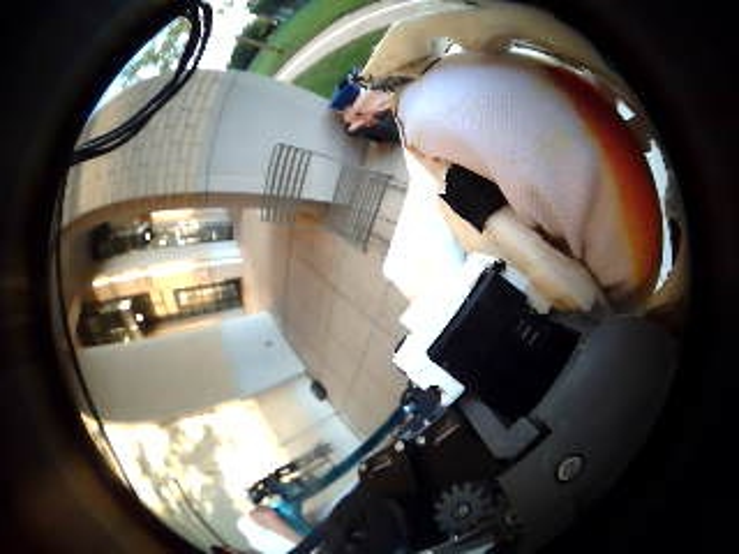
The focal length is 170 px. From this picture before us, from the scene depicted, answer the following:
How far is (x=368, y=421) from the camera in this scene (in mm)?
1901

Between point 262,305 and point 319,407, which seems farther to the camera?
point 262,305

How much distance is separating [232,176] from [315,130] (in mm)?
652

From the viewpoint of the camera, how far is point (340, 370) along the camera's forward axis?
2.118 meters

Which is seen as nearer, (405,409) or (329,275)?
(405,409)

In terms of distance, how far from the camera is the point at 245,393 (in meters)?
2.181

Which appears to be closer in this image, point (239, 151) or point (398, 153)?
point (239, 151)

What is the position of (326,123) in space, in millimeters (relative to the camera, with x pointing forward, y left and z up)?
(1029, 303, 1092)

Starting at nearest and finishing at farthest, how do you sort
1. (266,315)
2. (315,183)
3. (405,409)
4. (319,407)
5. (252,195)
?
1. (405,409)
2. (252,195)
3. (315,183)
4. (319,407)
5. (266,315)

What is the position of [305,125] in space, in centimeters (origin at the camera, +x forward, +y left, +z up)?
(95.2, 42.9, 101.2)

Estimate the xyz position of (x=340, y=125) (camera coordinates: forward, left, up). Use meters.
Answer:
(1.102, 0.212, 1.129)

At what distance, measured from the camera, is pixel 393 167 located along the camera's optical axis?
47.79 inches

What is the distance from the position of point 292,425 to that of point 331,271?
2.540 meters

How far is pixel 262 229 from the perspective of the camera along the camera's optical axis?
3549 mm

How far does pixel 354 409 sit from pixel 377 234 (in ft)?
7.670

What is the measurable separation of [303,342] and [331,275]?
1533 millimetres

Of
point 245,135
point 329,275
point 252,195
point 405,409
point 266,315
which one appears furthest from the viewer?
point 266,315

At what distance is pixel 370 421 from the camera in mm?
1867

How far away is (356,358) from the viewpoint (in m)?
1.858

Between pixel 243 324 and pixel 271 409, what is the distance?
2014 millimetres

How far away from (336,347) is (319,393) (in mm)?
1238

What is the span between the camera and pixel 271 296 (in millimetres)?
3560

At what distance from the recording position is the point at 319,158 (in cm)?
114.4
